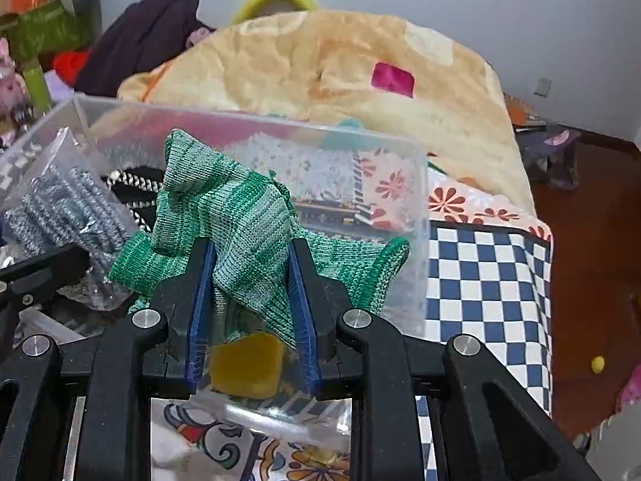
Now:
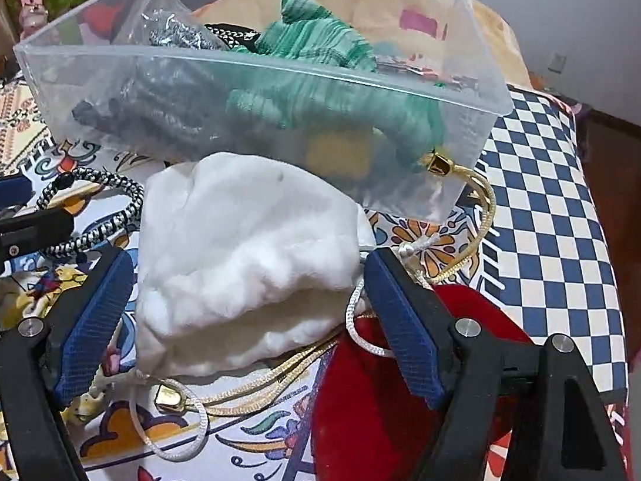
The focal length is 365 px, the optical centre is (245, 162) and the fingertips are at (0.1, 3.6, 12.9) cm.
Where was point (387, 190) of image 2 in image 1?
[295, 408]
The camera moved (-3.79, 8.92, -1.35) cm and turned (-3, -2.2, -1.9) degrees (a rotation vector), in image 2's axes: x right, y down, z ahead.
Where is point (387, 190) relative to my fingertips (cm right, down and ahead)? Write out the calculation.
In image 1: (295, 408)
Lens distortion: too large to triangulate
Depth by eye ~ 15.5 cm
Right of the camera ~ 6.4 cm
Down from the camera ~ 1.3 cm
Offset = (right, down, depth) - fingertips = (6.4, 1.3, 15.5) - (0.1, 3.6, 12.9) = (6.3, -2.3, 2.6) cm
Would the fingertips close on that exact spot? no
